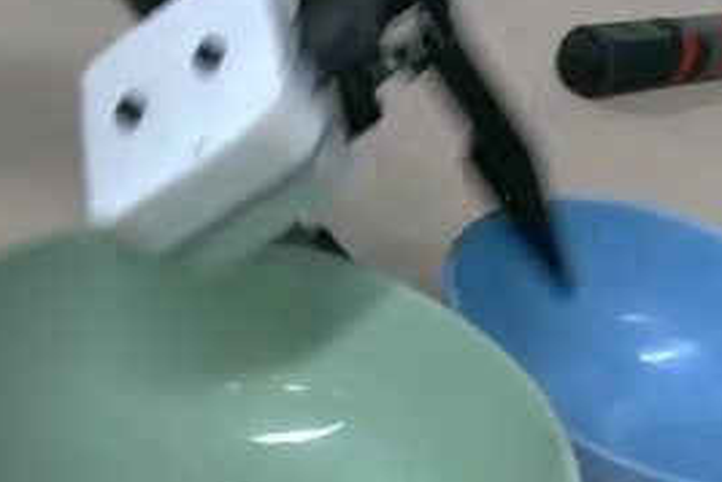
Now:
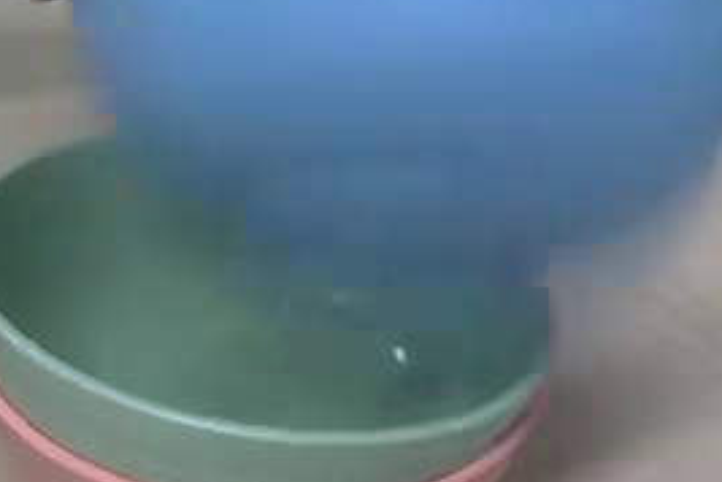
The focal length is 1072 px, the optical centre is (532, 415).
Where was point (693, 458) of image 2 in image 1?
out of view
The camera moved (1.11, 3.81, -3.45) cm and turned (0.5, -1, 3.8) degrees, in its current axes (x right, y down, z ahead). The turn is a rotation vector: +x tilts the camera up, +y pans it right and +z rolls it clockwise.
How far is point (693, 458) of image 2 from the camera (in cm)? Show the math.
Match in image 1: out of view, so can't triangulate
Depth by eye: about 34.4 cm
